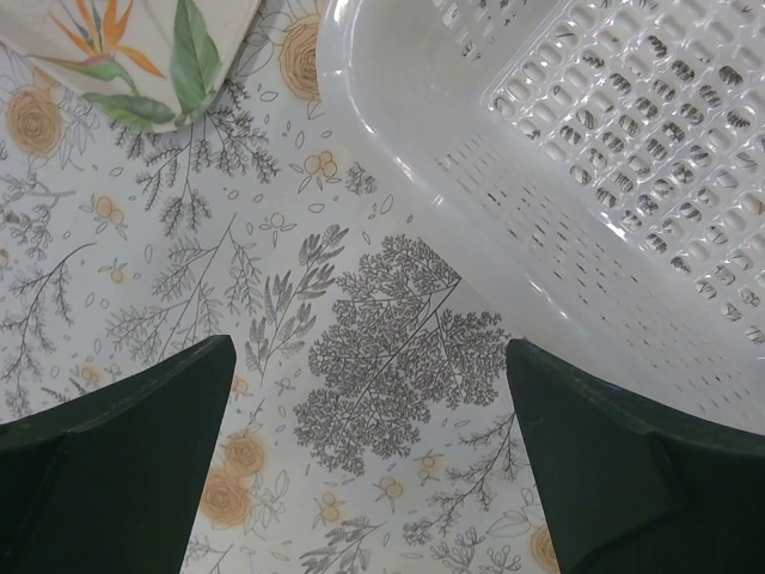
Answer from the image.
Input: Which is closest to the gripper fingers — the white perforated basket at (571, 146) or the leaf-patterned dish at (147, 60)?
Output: the white perforated basket
